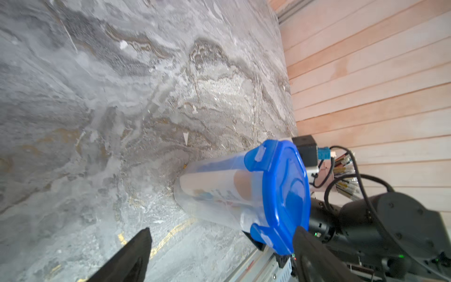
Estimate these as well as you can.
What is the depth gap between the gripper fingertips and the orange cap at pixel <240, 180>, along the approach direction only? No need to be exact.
Around 2 inches.
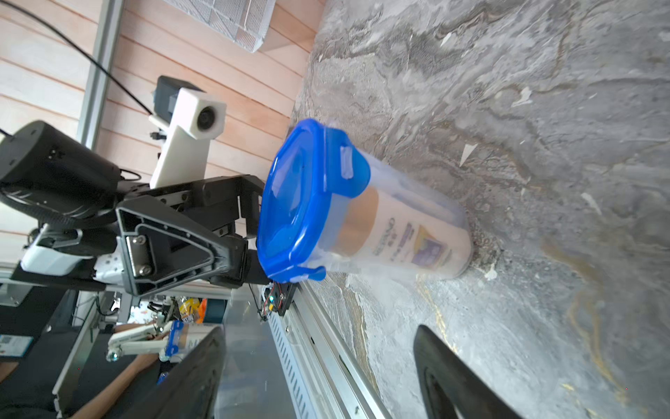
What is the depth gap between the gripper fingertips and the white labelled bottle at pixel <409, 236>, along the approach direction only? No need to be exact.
Around 2 inches.
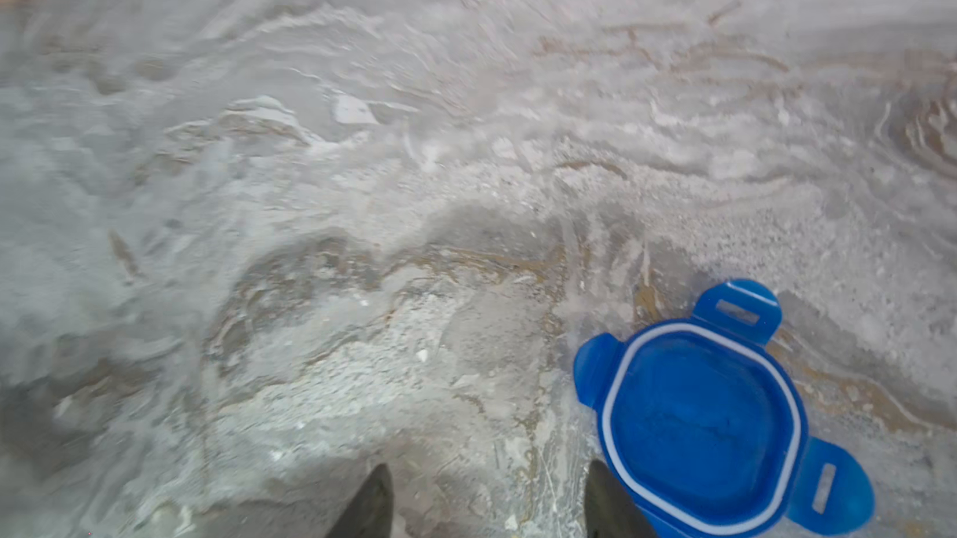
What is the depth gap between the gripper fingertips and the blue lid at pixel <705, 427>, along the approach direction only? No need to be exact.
Around 3 inches.
